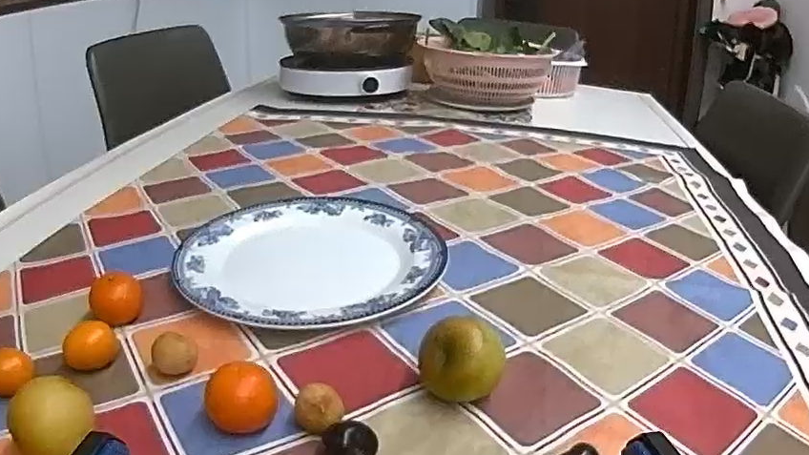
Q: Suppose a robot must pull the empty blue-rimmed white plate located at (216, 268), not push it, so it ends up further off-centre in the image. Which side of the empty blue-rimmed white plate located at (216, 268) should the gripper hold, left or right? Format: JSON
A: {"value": "left"}
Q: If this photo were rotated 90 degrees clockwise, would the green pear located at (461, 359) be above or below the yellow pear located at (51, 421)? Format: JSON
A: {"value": "below"}
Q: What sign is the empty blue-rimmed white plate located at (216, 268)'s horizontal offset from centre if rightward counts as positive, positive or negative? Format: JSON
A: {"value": "negative"}
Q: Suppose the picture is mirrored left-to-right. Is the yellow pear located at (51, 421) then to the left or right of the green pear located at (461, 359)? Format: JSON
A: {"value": "right"}
